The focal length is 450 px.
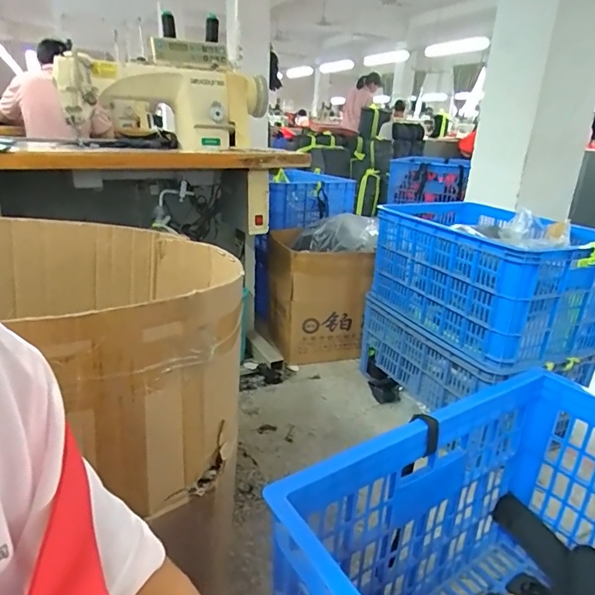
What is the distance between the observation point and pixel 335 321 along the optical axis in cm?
160.8

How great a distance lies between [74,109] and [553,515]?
143.9cm

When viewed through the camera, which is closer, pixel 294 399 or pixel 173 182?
pixel 173 182

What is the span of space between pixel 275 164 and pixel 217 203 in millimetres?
346

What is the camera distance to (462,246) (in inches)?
43.97

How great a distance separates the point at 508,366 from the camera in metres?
1.06

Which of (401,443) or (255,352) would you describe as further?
(255,352)

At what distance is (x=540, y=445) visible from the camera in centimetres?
87.4

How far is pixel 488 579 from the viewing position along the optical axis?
2.892 ft

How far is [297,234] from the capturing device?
1744 mm

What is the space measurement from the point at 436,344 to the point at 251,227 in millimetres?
644

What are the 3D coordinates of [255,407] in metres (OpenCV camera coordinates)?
(-0.129, 0.340, 1.400)

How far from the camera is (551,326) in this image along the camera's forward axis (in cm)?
108.8

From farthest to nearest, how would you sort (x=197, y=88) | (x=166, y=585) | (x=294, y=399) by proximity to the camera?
1. (x=294, y=399)
2. (x=197, y=88)
3. (x=166, y=585)

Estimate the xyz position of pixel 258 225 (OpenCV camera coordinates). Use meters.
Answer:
(-0.118, -0.220, 1.377)

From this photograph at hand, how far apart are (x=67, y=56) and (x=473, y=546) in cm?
147.0

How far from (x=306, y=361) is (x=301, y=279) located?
31.9cm

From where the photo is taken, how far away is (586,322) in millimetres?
1122

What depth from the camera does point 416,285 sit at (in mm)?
1316

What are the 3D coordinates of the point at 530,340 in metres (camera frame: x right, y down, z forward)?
(0.549, 0.101, 1.065)

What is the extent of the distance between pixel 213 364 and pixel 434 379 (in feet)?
2.73

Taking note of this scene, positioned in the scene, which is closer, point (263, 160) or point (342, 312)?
point (263, 160)

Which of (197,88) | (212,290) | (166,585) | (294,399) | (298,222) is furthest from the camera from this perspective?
(298,222)
